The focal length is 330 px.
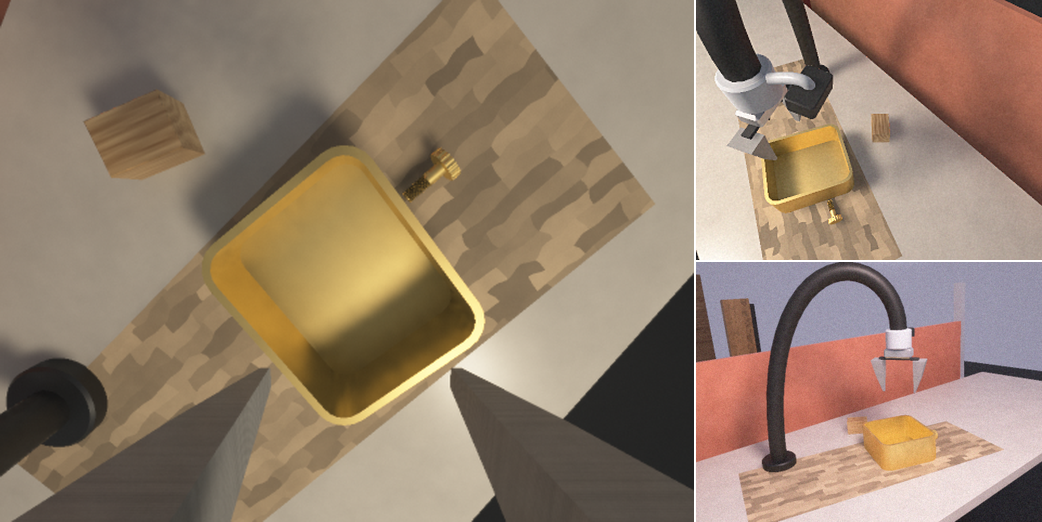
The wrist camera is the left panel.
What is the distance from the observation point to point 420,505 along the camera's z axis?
0.36 metres

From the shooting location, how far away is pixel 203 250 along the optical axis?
31.3 cm

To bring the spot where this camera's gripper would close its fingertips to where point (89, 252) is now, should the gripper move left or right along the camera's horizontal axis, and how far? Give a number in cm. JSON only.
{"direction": "left", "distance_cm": 25.3}

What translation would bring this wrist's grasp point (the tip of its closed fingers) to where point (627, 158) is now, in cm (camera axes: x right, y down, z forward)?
(24.0, -14.0, 14.5)

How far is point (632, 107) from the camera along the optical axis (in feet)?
0.92

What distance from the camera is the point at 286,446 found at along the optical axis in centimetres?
35.3

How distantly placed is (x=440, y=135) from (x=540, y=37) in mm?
109

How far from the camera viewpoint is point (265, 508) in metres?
0.37

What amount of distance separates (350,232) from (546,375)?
0.802 feet

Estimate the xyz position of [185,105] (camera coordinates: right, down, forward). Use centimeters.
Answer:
(-14.1, -13.6, 28.9)

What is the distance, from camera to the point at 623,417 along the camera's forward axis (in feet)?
4.22

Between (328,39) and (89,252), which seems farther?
(89,252)

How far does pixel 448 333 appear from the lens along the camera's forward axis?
0.910 ft

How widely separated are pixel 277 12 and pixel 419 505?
0.51m

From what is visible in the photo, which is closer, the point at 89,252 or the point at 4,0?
the point at 89,252

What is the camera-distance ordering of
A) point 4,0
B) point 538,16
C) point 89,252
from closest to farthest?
point 538,16 < point 89,252 < point 4,0

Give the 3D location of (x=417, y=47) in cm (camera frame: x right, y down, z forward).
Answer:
(5.9, -17.8, 27.5)

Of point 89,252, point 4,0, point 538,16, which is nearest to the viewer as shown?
point 538,16

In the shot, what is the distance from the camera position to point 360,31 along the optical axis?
0.28 metres

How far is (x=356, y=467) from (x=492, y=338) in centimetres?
20.0

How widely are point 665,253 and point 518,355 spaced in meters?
0.16

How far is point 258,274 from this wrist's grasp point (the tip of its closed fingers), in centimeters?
19.5

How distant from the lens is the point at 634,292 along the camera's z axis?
0.31m

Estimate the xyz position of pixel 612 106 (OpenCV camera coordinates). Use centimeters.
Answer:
(22.8, -13.2, 28.2)

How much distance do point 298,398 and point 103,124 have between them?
29.7 centimetres
